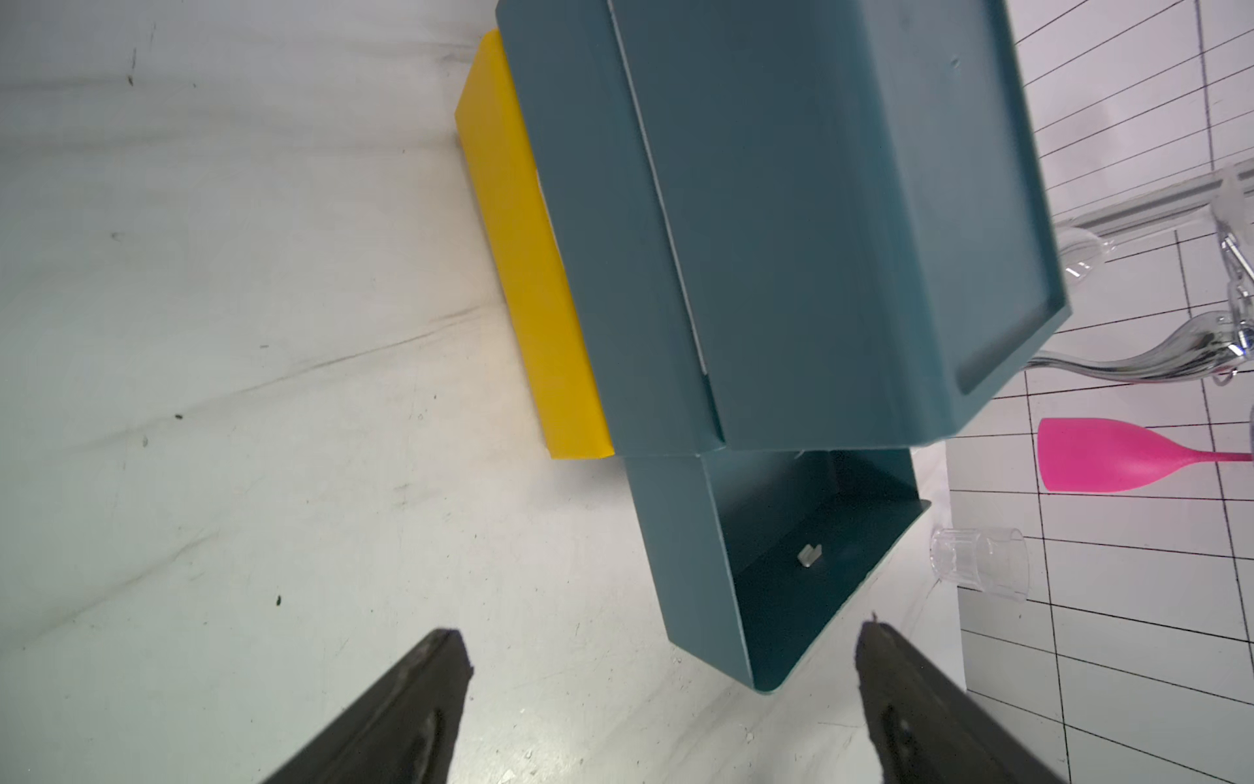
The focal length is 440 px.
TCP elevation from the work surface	0.182 m
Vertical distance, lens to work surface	0.263 m
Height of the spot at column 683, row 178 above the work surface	0.166 m
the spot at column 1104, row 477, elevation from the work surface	0.187 m
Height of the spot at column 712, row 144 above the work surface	0.180 m
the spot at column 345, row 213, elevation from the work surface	0.000 m
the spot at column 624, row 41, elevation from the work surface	0.155 m
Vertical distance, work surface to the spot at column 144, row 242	0.000 m
